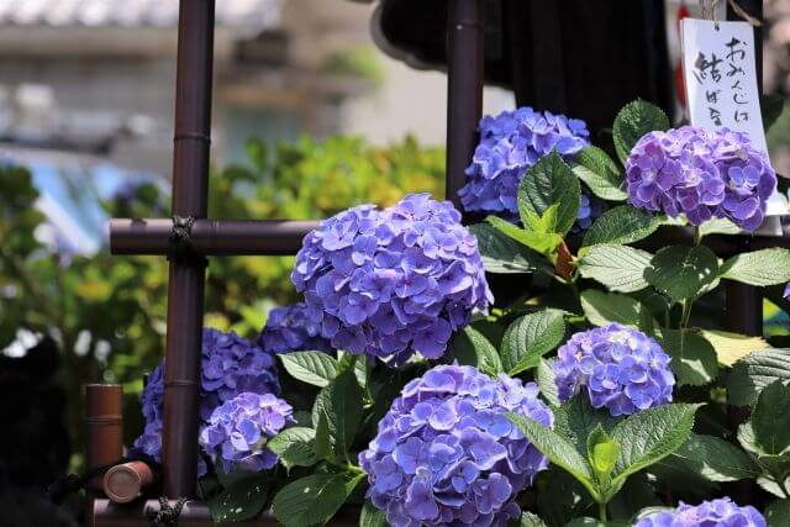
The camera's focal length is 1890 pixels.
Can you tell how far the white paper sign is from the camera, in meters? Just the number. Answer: 1.95
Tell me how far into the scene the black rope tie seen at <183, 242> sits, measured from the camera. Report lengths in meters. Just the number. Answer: 1.94
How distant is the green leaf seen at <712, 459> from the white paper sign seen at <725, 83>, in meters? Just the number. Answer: 0.42
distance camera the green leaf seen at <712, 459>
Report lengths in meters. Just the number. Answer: 1.75
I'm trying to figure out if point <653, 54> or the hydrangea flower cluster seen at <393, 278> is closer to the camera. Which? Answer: hydrangea flower cluster seen at <393, 278>
